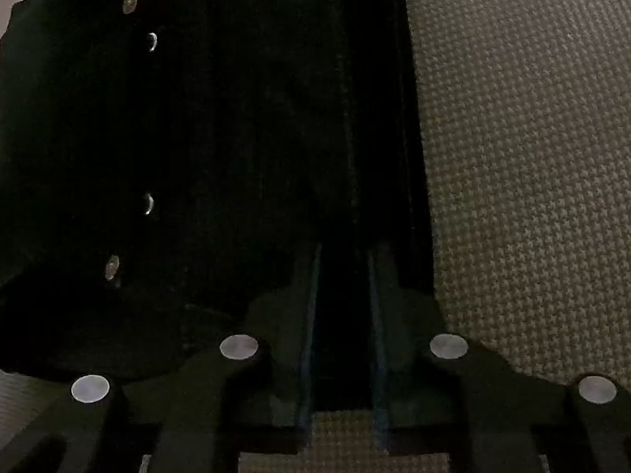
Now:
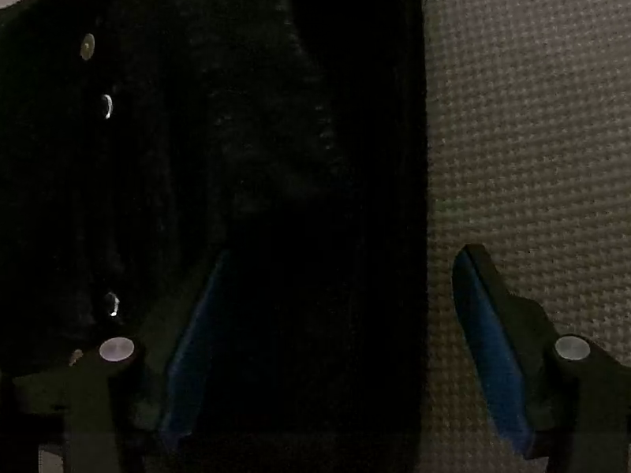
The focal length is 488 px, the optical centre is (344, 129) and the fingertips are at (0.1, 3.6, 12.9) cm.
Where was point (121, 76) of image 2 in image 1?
[167, 19]
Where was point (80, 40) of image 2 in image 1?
out of view
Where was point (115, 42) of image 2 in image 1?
out of view
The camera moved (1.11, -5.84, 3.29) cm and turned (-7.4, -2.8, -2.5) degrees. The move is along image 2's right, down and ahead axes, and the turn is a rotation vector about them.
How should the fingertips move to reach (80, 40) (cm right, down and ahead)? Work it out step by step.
Same point in image 1: out of view, so can't triangulate
Depth by eye ≈ 15.7 cm
Right of the camera ≈ -9.6 cm
Down from the camera ≈ -3.2 cm
From the fingertips = (right, down, depth) − fingertips = (-9.6, -3.2, 15.7) − (0.1, 3.6, 12.9) = (-9.7, -6.8, 2.8) cm
Would the fingertips close on that exact spot? no
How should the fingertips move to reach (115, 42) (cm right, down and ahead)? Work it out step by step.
Same point in image 1: out of view, so can't triangulate
Depth by eye ≈ 14.2 cm
Right of the camera ≈ -7.3 cm
Down from the camera ≈ -2.8 cm
From the fingertips = (right, down, depth) − fingertips = (-7.3, -2.8, 14.2) − (0.1, 3.6, 12.9) = (-7.4, -6.4, 1.3) cm
Would the fingertips close on that exact spot? no
